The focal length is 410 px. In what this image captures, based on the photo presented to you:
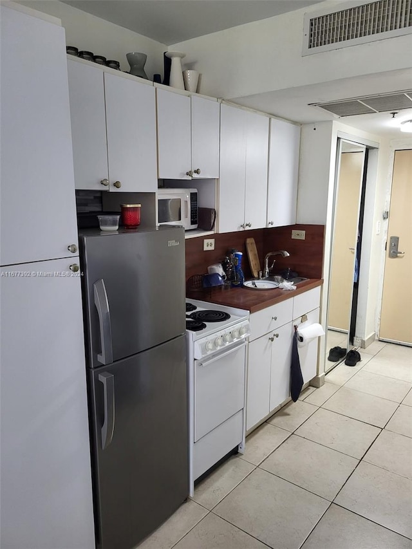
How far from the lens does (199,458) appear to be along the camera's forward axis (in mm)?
2312

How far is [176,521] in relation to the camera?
214cm

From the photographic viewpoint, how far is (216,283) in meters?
2.84

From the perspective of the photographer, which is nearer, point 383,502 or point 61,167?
point 61,167

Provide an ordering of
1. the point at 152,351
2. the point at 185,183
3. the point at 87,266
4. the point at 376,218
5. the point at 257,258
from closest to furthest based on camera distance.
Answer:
the point at 87,266
the point at 152,351
the point at 185,183
the point at 257,258
the point at 376,218

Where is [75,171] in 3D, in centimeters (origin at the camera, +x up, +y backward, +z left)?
(45, -179, 57)

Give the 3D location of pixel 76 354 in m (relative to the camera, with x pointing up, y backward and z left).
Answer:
(-0.31, -1.60, 0.51)

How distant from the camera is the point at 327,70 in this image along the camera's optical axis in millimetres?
2172

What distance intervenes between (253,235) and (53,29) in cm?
255

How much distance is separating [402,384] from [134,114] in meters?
3.29

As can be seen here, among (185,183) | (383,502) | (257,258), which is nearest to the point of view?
(383,502)

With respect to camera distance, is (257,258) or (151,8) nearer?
(151,8)

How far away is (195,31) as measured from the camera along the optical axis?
2.54 m

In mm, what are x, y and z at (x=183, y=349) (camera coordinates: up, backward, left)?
(-390, -2102, 118)

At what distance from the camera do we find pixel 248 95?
2510 millimetres

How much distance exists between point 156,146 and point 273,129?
1254 millimetres

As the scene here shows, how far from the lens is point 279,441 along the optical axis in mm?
2842

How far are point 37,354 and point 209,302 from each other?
1.43 m

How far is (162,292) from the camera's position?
76.3 inches

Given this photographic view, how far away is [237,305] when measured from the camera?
2629 mm

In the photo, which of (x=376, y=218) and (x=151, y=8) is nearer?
(x=151, y=8)

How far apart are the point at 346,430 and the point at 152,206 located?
2.16 metres

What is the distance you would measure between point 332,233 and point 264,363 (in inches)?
55.3
